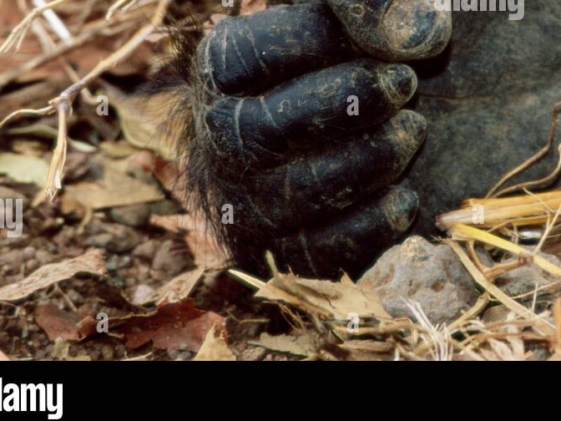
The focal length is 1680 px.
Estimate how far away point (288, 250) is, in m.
0.592
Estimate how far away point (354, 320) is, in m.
0.561
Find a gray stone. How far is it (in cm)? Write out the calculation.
Location: (422, 281)
Endpoints: (370, 268), (478, 295)
Size in pixels = sqrt((478 - 370)^2 + (295 - 268)^2) = 111 px
Actual size: about 3.9 cm
Distance = focal length * actual size / size in pixels = 1680 * 3.9 / 111 = 59.0 cm
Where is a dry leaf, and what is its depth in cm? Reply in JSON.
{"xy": [44, 279], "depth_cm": 62.6}
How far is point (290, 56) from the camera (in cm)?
56.7
